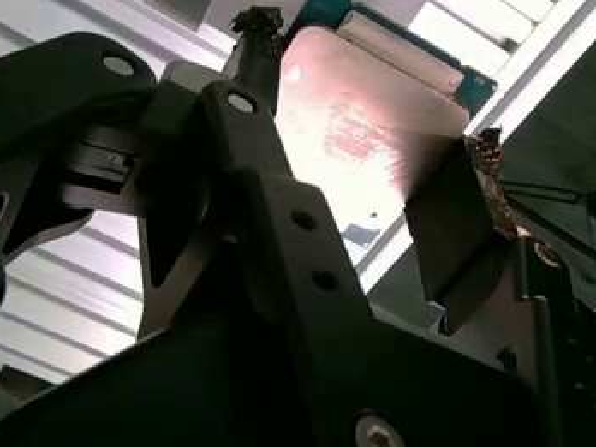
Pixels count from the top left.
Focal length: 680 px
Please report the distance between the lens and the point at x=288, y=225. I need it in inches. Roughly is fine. 3 in.
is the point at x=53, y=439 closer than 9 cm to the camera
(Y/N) Y.
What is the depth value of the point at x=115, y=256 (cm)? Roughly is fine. 53 cm.
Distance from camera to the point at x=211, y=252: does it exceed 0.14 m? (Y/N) N.
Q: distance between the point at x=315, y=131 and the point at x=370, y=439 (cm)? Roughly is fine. 9 cm.
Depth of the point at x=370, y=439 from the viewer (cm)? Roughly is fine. 6 cm.
